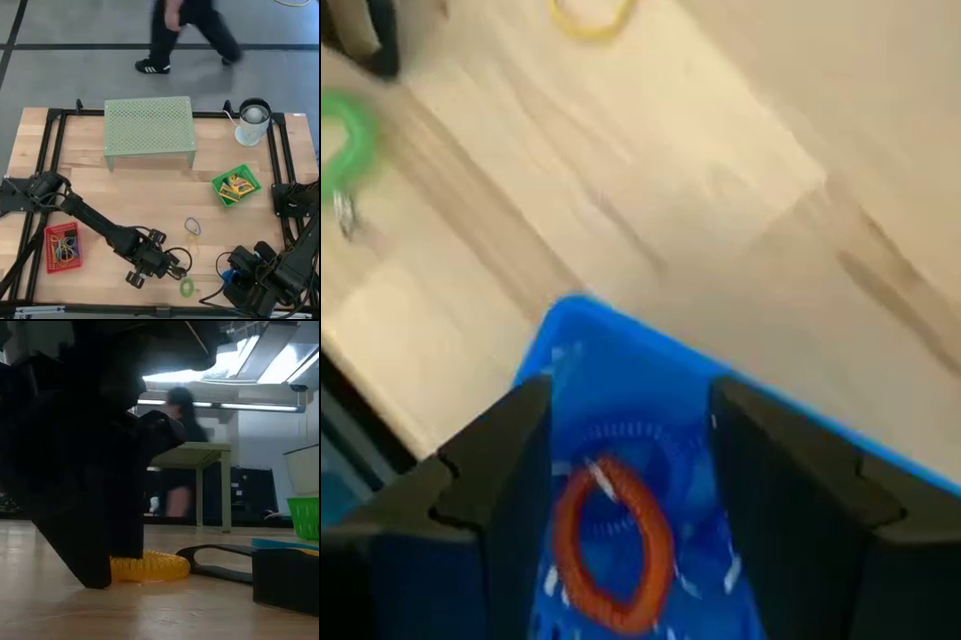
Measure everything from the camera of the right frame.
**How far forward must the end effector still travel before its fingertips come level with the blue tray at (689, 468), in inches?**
3.7 inches

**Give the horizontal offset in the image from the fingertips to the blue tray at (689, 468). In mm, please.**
30 millimeters to the right

